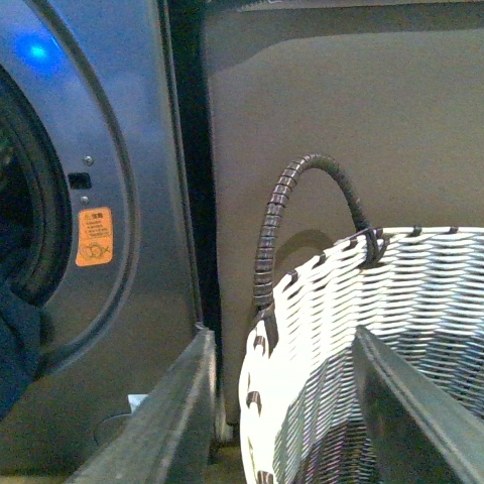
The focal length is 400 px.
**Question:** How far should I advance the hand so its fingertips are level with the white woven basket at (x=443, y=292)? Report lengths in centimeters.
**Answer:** 23.7 centimeters

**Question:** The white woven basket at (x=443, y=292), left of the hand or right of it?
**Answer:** Right

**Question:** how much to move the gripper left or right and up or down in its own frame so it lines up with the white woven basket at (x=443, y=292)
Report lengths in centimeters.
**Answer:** Right by 18.6 centimeters and down by 16.2 centimeters

